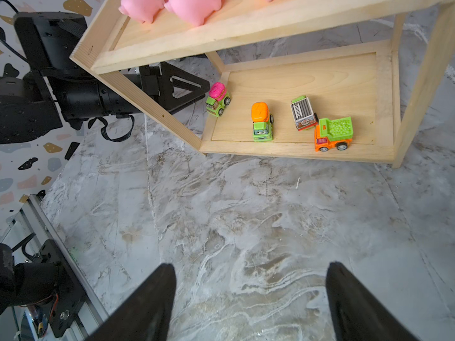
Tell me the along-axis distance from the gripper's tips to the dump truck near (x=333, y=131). approx. 0.184 meters
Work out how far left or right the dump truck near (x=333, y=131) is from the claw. right by 0.099 meters
